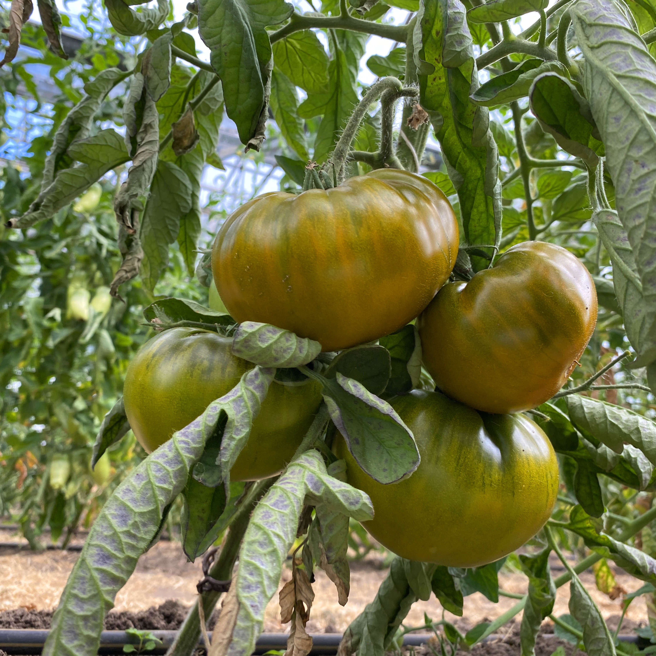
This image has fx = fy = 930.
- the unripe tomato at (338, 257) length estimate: 9.7 cm
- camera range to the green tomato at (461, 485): 38.5 cm
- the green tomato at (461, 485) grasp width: 8.7 cm
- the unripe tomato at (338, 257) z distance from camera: 35.8 cm
